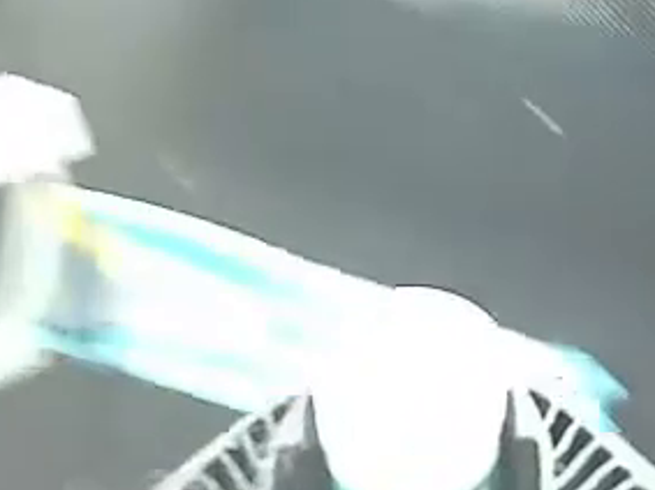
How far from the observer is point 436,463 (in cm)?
11.3

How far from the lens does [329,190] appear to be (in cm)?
44.3

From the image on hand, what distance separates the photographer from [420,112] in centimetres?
47.0

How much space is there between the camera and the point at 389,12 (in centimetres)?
52.0

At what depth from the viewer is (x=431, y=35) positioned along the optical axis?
19.90 inches

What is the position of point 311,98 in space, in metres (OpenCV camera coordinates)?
(-0.007, -0.067, 0.483)

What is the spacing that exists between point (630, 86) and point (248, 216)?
0.184 meters

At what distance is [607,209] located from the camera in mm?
419

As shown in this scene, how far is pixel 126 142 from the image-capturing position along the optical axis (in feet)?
1.555

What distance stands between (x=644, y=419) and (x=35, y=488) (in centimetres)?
20.6

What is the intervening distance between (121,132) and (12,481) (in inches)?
6.65

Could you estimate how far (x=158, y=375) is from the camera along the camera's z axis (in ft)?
1.282

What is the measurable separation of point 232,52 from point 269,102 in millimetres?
42

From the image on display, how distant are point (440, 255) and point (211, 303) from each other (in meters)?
0.089

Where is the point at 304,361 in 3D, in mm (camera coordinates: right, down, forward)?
(-8, 42, 383)

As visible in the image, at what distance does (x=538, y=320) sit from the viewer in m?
0.387

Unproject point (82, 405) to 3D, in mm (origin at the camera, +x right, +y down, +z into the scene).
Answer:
(-84, 56, 386)

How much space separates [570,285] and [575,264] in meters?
0.010
